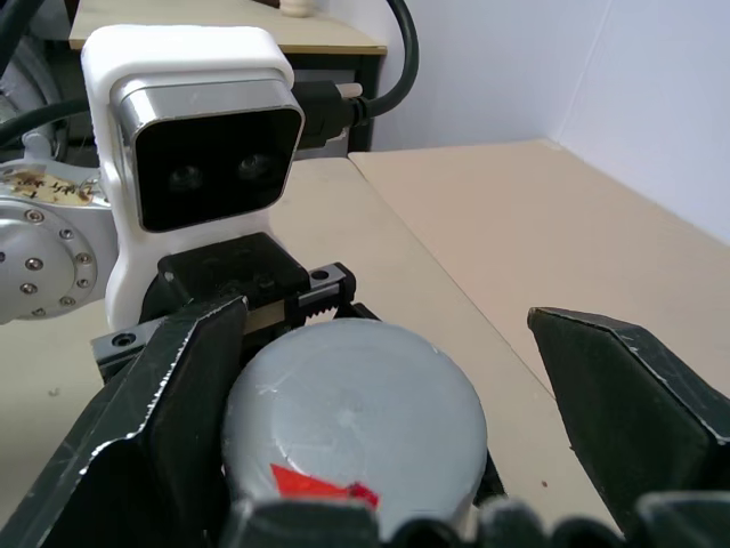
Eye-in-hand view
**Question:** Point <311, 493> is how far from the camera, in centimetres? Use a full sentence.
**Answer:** Point <311, 493> has a depth from the camera of 7.0 cm.

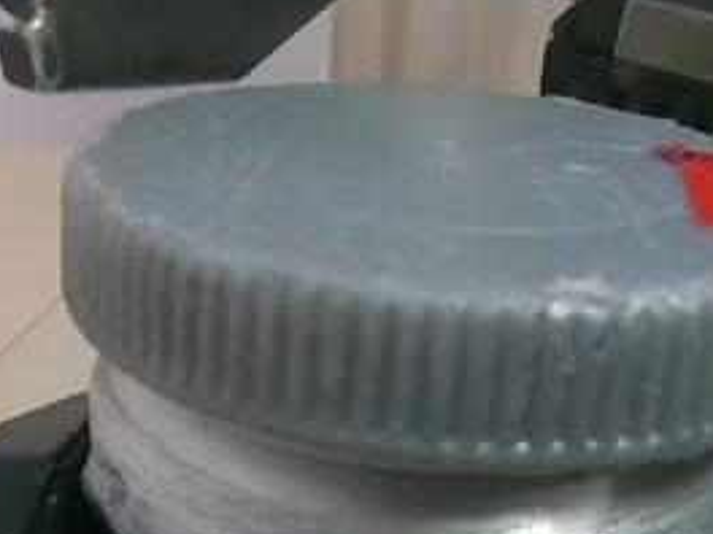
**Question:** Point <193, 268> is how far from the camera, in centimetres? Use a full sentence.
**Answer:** Point <193, 268> has a depth from the camera of 5.8 cm.

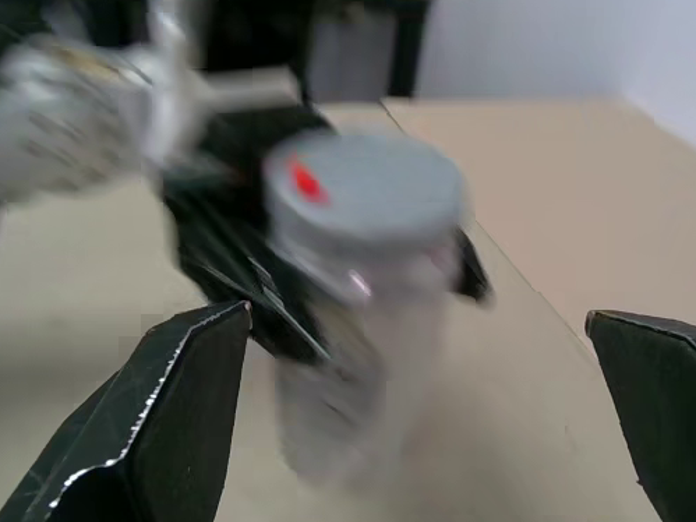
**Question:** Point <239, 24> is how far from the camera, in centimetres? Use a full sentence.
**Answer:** Point <239, 24> has a depth from the camera of 16.2 cm.

